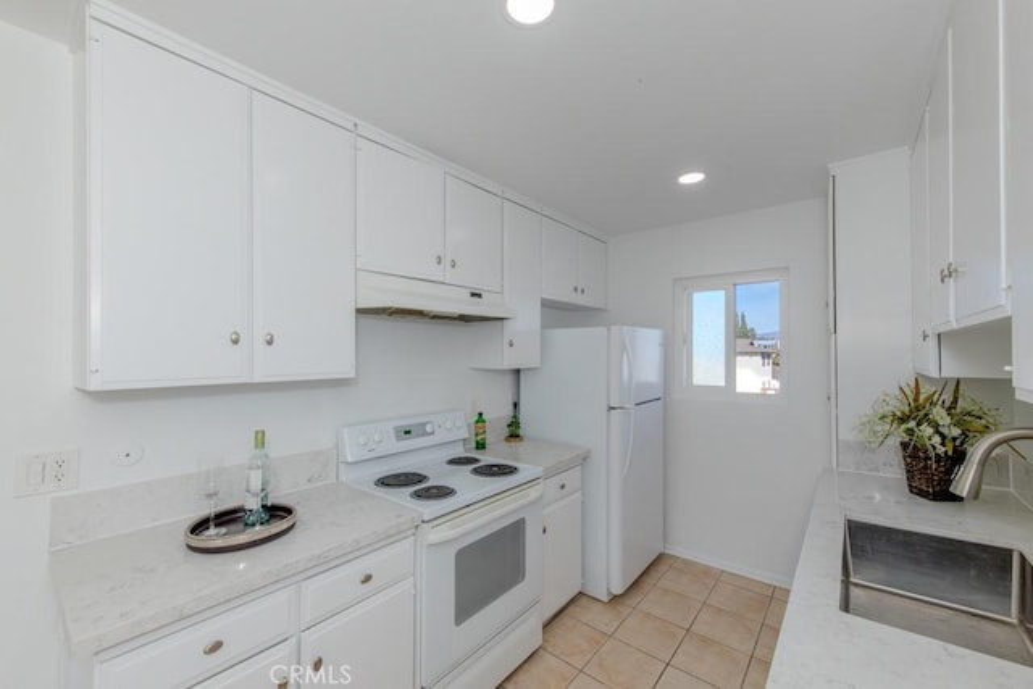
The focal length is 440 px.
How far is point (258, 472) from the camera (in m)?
1.472
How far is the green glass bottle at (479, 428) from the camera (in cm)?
259.4
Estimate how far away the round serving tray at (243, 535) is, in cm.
138.6
